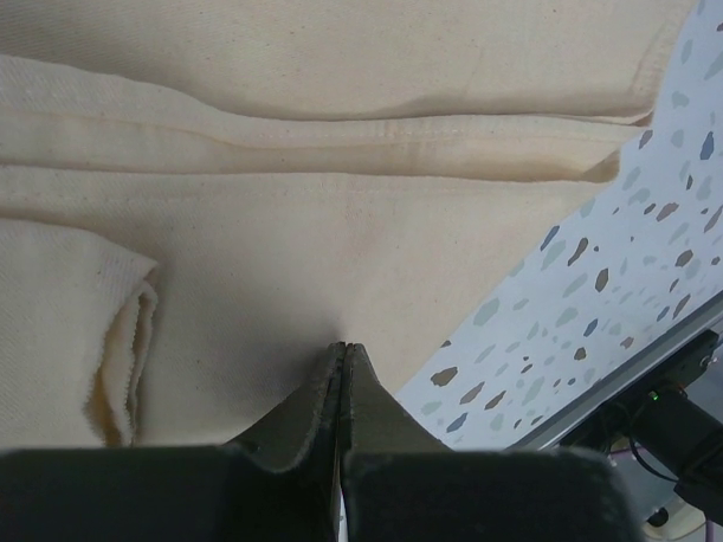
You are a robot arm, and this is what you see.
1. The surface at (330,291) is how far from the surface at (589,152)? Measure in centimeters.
13.7 centimeters
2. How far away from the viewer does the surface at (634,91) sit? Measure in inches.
8.4 inches
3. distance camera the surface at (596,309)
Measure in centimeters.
32.2 centimeters
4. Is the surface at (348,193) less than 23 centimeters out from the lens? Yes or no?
yes
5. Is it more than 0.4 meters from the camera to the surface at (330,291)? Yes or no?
no
